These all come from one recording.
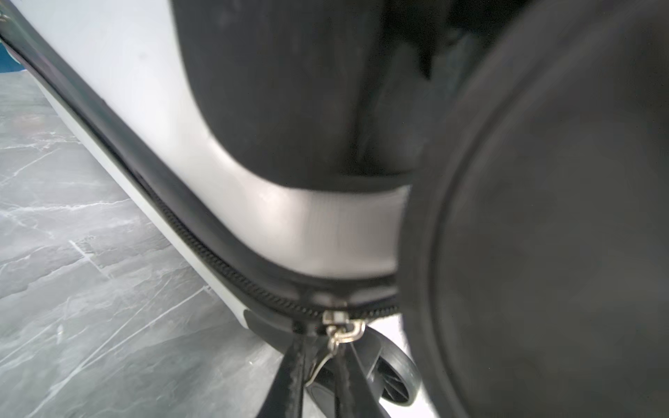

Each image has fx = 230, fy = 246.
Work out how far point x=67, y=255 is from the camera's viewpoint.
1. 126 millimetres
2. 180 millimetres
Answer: 2
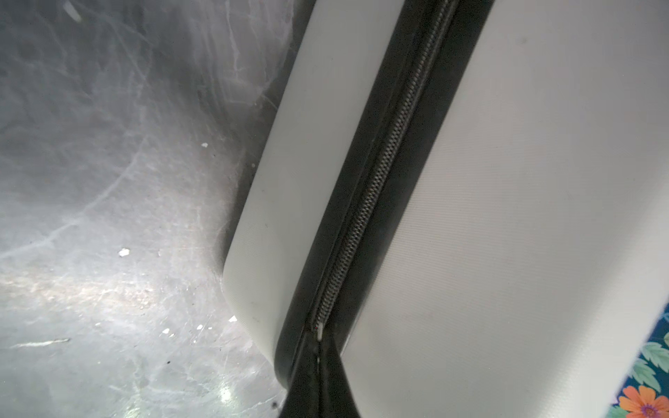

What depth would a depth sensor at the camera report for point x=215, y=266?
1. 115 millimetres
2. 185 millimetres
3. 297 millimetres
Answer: 2
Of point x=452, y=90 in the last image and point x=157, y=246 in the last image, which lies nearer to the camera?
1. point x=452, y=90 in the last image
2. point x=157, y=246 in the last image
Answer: 1
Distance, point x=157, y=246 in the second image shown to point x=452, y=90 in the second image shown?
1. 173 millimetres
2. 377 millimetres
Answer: 1
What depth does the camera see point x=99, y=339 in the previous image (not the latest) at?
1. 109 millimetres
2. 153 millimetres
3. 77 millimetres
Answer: 2
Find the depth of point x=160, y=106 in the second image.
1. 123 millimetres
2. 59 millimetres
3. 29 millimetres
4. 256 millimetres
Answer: 1
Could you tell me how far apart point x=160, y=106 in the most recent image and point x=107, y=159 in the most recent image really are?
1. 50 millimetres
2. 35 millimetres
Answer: 2
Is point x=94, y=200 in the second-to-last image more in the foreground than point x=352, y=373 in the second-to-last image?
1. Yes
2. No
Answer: 2
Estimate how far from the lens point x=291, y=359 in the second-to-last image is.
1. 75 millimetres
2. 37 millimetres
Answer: 1
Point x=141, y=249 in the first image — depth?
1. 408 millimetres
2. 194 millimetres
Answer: 2
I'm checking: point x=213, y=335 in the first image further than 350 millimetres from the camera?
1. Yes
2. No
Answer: 2
